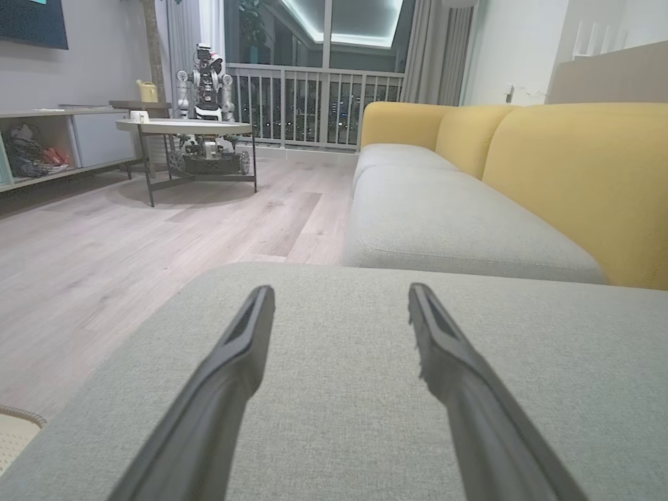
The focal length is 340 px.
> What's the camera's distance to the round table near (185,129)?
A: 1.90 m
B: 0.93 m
A
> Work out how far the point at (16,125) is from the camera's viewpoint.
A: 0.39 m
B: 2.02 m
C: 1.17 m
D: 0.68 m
B
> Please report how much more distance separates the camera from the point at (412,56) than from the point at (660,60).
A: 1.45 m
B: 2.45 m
B
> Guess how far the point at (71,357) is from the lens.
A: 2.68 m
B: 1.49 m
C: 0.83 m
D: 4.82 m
C
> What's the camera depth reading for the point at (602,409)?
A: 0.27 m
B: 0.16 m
A
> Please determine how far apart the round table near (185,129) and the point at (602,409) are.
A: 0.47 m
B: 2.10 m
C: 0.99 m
B
